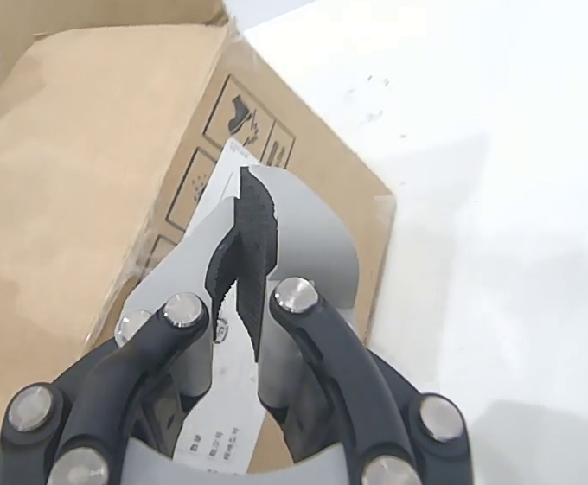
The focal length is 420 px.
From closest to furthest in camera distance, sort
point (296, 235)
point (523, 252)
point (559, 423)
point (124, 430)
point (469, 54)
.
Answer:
point (124, 430) < point (296, 235) < point (559, 423) < point (523, 252) < point (469, 54)

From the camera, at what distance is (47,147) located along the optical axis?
16.0 centimetres

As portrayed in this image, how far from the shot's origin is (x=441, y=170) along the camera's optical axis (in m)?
0.26

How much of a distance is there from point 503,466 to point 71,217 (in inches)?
7.81

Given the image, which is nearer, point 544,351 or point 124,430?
point 124,430

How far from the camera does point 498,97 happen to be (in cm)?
25.9

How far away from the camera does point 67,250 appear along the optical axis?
0.14m

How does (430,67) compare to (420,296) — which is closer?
(420,296)

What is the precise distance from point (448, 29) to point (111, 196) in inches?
11.39

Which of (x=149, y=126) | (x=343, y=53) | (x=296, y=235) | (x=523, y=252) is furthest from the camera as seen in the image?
(x=343, y=53)

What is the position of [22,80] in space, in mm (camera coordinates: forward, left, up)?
(184, 135, 80)

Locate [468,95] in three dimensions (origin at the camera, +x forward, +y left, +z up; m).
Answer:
(0.274, -0.114, 0.096)

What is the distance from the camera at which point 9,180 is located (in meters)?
0.16

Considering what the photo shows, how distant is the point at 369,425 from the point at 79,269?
110 mm

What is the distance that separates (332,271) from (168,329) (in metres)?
0.04

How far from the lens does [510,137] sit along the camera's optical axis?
0.24 metres

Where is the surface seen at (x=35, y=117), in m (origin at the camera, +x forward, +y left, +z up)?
(0.169, 0.117, 0.056)

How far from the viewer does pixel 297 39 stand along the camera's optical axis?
17.65 inches

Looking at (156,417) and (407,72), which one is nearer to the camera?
(156,417)

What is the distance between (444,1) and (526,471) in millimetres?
327

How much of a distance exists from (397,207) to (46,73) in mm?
214

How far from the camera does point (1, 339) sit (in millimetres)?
131

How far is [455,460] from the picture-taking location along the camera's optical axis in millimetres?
67
